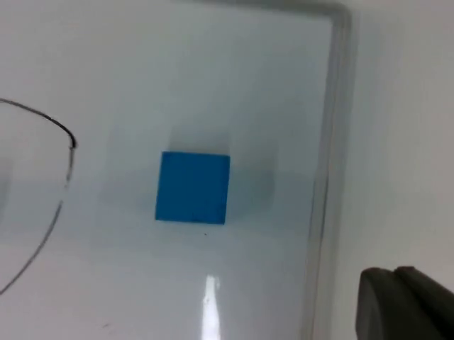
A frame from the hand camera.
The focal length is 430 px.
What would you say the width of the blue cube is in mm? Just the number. 47
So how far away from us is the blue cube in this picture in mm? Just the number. 299
